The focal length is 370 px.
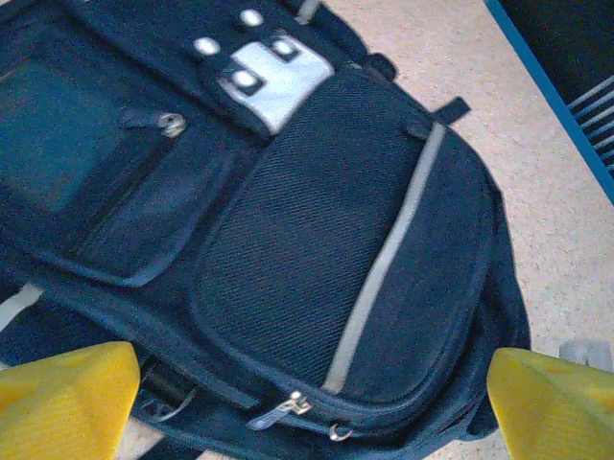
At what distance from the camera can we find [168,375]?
21.7cm

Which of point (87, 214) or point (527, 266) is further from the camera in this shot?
point (527, 266)

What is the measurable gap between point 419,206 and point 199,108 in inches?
6.43

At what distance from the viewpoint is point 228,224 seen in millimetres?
217

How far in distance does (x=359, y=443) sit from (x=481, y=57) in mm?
531

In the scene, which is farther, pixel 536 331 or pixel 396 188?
pixel 536 331

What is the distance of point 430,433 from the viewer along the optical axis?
0.773 feet

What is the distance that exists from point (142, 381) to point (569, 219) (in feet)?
1.671

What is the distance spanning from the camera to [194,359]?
20.4 cm

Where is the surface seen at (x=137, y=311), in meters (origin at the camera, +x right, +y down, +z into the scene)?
(-0.091, 0.044, 0.200)

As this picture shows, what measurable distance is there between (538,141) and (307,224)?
437mm

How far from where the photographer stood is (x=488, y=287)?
0.289m

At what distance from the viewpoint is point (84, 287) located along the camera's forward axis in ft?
0.652

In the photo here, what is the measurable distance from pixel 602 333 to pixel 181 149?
1.596 feet

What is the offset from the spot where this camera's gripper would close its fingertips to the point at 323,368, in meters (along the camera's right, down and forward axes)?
(0.008, 0.041, 0.108)

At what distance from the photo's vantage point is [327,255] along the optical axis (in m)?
0.229

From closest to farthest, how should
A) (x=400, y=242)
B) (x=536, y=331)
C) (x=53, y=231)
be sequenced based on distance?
1. (x=53, y=231)
2. (x=400, y=242)
3. (x=536, y=331)

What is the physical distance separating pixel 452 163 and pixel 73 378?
280 millimetres

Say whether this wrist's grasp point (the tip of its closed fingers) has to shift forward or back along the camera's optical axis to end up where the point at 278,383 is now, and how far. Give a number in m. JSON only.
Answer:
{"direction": "forward", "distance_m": 0.101}

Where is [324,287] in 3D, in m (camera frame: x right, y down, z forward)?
(0.010, 0.034, 0.220)

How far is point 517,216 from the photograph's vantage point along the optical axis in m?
0.438

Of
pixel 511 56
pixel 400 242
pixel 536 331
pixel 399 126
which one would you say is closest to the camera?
pixel 400 242

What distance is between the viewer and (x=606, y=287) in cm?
45.0

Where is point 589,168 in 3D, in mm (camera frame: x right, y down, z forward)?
(407, -89, 532)

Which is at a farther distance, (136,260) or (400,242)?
(400,242)

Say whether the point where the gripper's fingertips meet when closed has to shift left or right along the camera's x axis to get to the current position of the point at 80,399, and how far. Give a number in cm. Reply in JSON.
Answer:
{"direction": "left", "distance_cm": 4.6}

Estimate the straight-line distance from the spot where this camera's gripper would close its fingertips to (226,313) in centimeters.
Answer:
11.2
